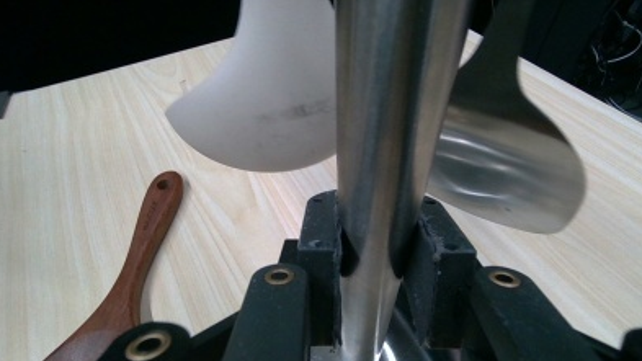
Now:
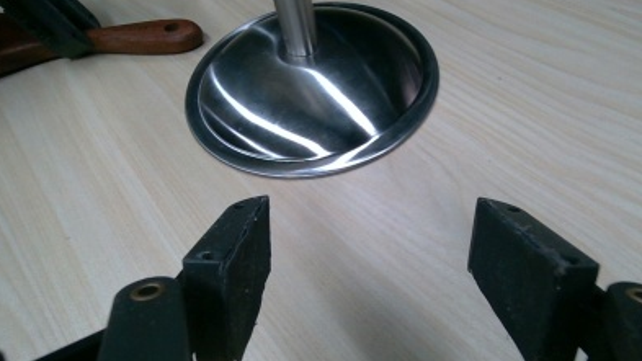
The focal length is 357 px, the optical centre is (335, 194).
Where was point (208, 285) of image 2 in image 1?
on the gripper
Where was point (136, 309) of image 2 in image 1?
on the gripper
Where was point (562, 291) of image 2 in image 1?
on the gripper
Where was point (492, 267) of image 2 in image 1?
on the gripper
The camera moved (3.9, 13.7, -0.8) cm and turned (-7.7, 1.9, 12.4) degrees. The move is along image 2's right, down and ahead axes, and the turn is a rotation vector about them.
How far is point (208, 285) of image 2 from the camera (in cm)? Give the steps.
In image 1: it moves with the camera, so can't triangulate
Estimated depth: about 6.6 cm
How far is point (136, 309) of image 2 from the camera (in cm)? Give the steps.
In image 1: it moves with the camera, so can't triangulate
Estimated depth: about 6.0 cm
